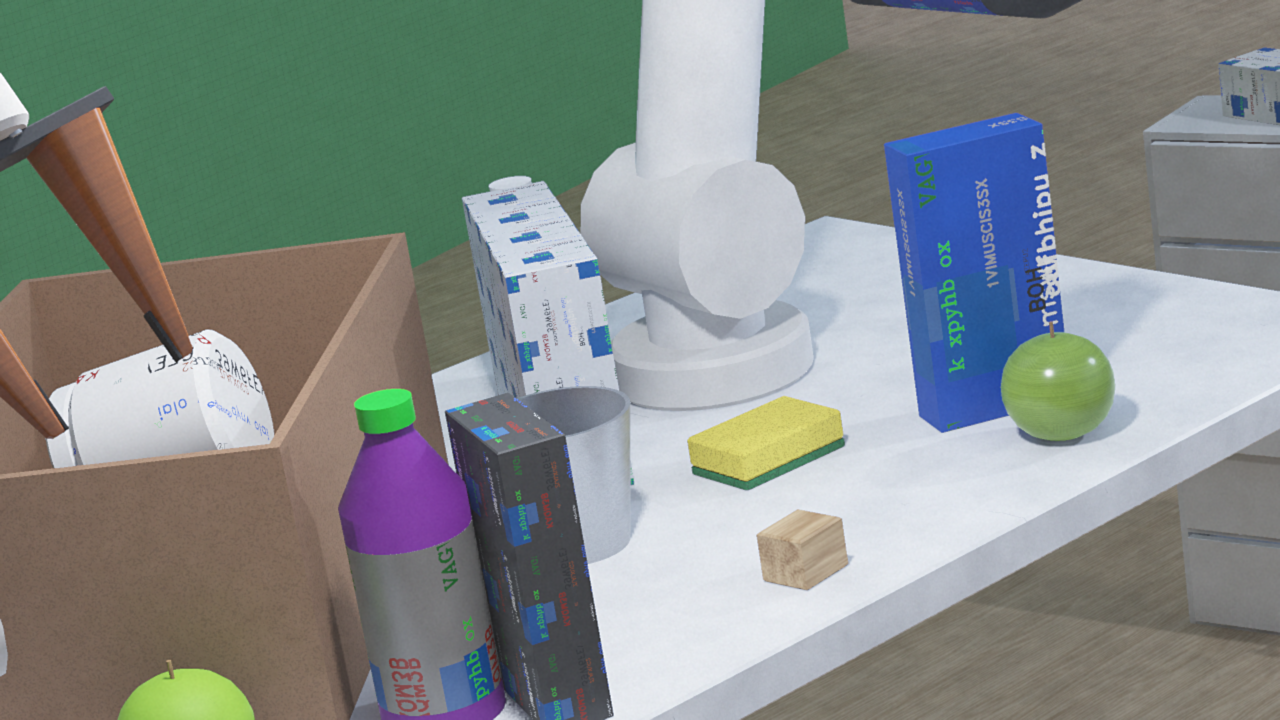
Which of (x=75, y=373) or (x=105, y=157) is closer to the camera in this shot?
(x=105, y=157)

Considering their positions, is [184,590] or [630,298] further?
[630,298]

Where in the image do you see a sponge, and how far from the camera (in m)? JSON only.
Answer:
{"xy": [765, 442], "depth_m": 1.687}

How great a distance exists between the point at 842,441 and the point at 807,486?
63 millimetres

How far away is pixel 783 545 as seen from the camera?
5.006 ft

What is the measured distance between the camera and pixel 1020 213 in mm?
1699

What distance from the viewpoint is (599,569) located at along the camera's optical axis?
160.2 centimetres

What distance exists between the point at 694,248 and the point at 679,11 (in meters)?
0.159

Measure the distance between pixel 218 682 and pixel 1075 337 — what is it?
1.949ft

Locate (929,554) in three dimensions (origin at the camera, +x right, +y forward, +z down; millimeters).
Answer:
(167, 1549, 112)

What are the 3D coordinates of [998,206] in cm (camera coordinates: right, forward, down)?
(22.6, 169.3, -9.7)

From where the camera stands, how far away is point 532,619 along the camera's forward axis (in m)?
1.380

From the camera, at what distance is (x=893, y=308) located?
1.978 m

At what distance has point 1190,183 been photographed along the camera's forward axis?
3191 millimetres

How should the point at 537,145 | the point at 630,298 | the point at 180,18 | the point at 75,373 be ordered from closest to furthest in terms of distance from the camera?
the point at 75,373, the point at 630,298, the point at 180,18, the point at 537,145

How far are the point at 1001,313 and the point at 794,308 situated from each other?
0.223 metres

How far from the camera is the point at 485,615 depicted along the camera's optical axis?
1.424m

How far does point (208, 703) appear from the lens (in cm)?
136.8
